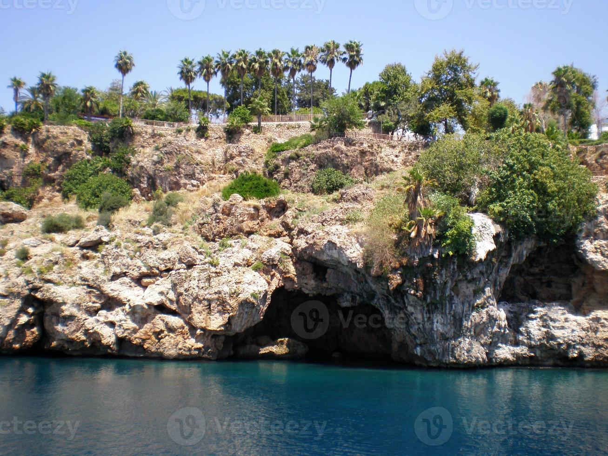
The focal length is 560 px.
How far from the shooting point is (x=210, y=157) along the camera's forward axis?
50.2 meters

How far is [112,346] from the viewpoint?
119ft

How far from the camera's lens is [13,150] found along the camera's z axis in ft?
172

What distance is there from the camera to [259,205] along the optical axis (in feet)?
133

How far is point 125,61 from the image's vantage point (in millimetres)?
59344

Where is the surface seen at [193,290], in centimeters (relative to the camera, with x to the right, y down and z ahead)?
(-697, 391, 3556)

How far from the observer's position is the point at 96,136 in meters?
52.5

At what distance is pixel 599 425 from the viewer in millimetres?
24531

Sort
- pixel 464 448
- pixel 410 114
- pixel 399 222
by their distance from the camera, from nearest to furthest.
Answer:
pixel 464 448 → pixel 399 222 → pixel 410 114

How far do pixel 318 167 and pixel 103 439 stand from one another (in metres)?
28.1

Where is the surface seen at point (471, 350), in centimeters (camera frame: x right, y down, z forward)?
(1012, 739, 3403)

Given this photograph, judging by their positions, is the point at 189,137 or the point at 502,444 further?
the point at 189,137

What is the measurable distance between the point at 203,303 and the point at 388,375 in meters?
12.1

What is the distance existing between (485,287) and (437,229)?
491 centimetres

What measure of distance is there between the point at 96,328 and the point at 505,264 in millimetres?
26153

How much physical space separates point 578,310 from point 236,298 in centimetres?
2149

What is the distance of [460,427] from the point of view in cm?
2456

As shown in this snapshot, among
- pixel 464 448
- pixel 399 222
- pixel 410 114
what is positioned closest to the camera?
pixel 464 448

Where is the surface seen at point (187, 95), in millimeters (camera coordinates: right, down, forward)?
(-16016, -18226, 77750)

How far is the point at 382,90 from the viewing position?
56.8 m

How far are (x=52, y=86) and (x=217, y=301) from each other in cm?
3452

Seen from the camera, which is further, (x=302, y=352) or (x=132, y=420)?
(x=302, y=352)

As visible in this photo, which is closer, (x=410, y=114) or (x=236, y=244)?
(x=236, y=244)
